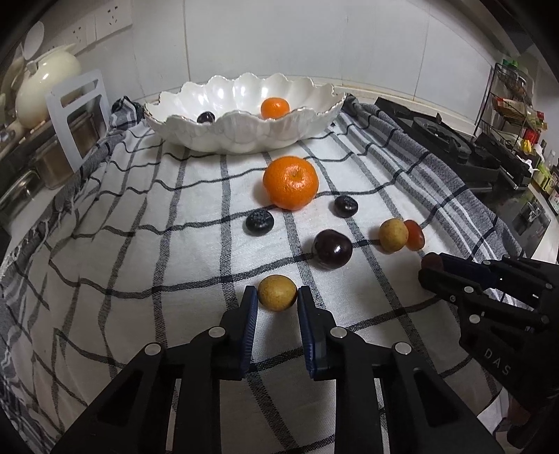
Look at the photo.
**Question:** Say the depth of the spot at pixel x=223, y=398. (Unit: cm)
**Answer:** 9.3 centimetres

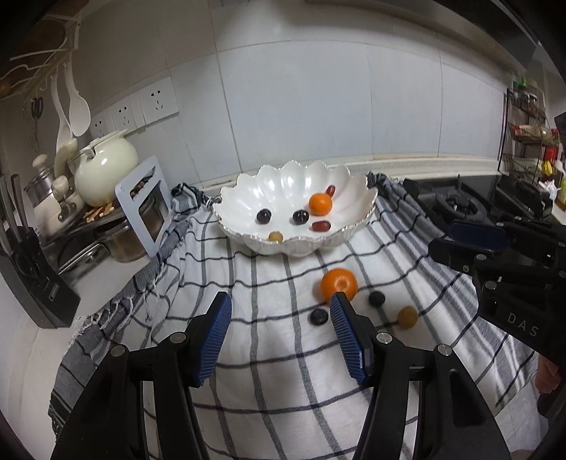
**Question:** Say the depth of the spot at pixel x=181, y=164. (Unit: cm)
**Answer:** 45.2 centimetres

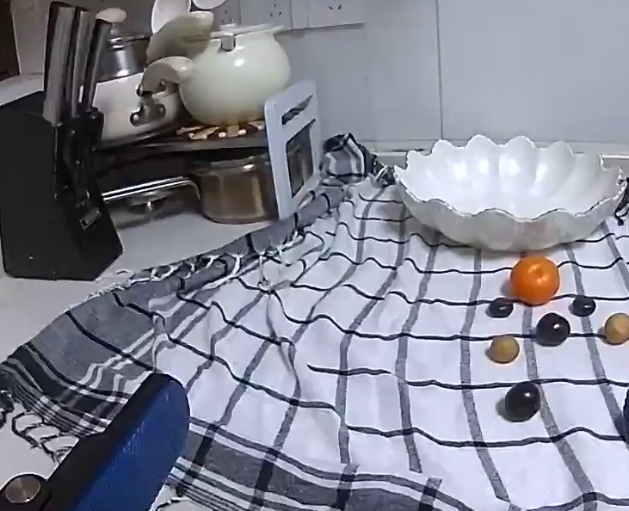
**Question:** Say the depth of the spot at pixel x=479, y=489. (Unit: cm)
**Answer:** 28.9 centimetres

